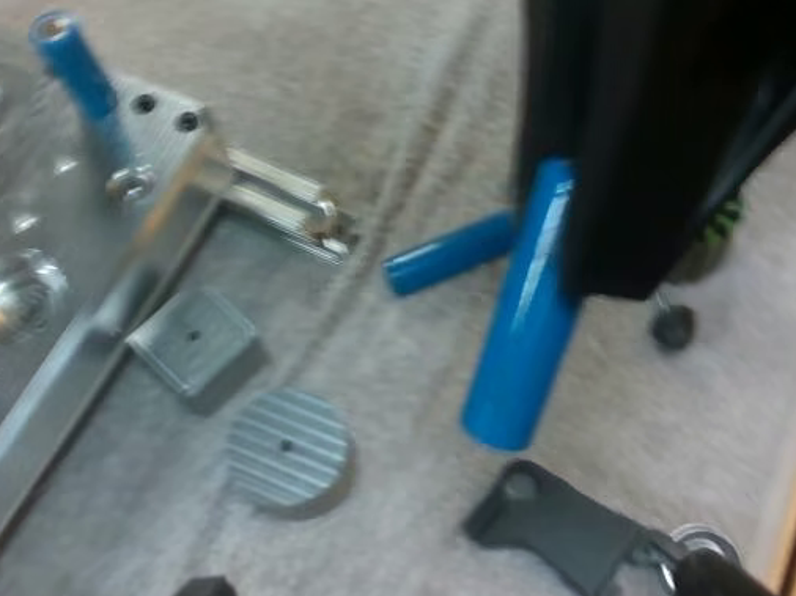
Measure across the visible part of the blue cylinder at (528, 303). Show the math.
True size ≈ 1.7 cm
Edge pixels: (500, 295), (576, 319)
Size in pixels = sqrt((576 - 500)^2 + (319 - 295)^2) = 80 px
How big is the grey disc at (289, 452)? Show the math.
True size ≈ 5.2 cm
Edge pixels: (289, 387), (289, 518)
Size in pixels = 518 - 387 = 131 px
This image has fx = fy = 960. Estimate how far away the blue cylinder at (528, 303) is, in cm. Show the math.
Depth = focal length * true size / size in pixels = 960 * 1.7 / 80 = 20.4 cm
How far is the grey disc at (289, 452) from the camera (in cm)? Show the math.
Depth = focal length * true size / size in pixels = 960 * 5.2 / 131 = 38.1 cm
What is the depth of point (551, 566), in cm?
38.0
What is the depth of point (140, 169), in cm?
40.1
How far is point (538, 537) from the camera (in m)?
0.378
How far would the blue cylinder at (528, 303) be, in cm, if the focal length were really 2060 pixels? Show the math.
Depth = focal length * true size / size in pixels = 2060 * 1.7 / 80 = 43.8 cm
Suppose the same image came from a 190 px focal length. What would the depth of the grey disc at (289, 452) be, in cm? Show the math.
Depth = focal length * true size / size in pixels = 190 * 5.2 / 131 = 7.5 cm
